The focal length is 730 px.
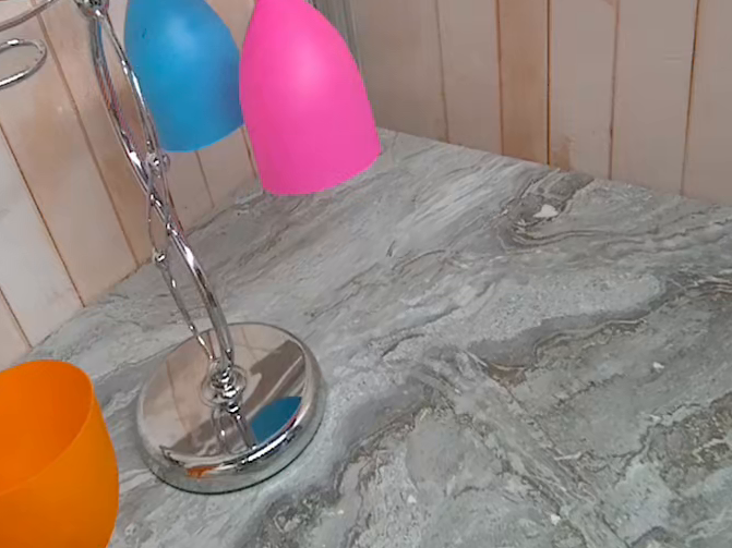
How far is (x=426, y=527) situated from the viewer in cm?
47.7

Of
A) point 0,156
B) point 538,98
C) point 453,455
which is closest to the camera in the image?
point 453,455

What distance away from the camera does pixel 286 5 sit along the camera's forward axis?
16.68 inches

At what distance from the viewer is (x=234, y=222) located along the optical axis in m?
0.766

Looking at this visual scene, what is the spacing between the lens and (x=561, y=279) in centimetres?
63.3

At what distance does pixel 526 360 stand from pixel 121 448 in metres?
0.311

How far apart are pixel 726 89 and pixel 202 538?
22.56 inches

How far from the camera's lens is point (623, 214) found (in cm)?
68.5

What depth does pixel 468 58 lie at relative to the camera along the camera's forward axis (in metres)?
0.830

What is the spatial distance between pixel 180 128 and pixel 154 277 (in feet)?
0.817

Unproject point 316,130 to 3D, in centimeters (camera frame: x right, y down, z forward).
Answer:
(-3.3, -8.1, 43.6)

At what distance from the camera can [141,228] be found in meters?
0.758

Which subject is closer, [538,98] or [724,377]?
[724,377]

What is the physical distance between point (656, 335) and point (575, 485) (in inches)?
5.66

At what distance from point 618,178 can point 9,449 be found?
0.645 m

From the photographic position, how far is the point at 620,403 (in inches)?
20.87

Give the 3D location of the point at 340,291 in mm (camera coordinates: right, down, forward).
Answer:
(-28, 13, 657)

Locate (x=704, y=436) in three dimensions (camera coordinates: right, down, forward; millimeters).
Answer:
(209, 94, 506)

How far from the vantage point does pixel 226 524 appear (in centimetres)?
49.4

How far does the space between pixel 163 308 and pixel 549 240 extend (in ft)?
1.163

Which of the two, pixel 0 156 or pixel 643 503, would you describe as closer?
pixel 643 503

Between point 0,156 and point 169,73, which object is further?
point 0,156

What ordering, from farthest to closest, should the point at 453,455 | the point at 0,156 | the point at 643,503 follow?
the point at 0,156, the point at 453,455, the point at 643,503
